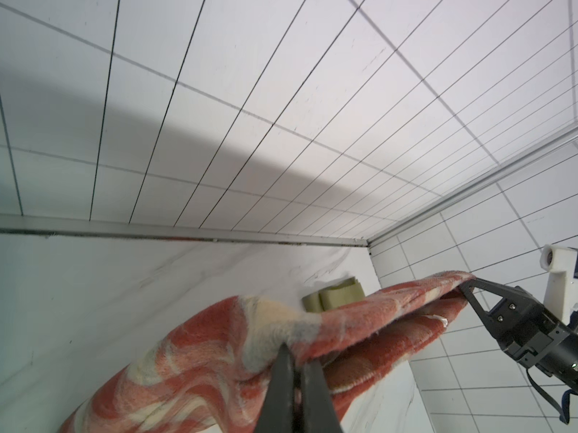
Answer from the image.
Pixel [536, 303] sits 290 millimetres from the camera.
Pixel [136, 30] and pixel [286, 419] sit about 319 millimetres from each other.
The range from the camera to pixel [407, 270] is 816 millimetres.
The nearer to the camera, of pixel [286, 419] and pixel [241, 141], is pixel [286, 419].
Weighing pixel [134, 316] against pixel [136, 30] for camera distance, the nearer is pixel [136, 30].
